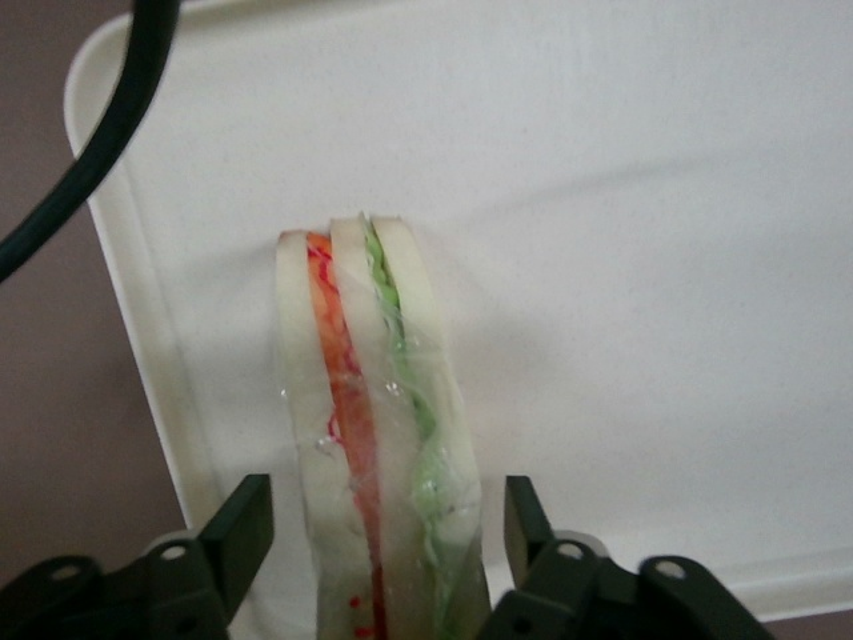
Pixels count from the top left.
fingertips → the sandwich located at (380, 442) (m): 0.03
